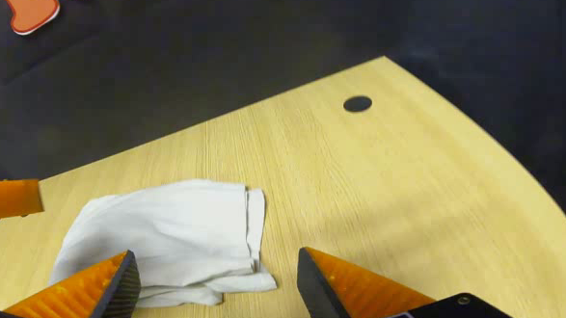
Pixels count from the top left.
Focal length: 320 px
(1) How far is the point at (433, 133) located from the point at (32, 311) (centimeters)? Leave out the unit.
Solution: 51.5
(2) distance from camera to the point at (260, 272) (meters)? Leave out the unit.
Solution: 0.359
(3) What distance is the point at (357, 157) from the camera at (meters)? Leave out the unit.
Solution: 0.471
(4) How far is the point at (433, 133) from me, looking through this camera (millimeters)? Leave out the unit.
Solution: 454
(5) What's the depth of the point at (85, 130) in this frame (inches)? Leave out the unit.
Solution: 24.6
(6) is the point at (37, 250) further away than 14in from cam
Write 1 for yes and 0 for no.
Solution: 1
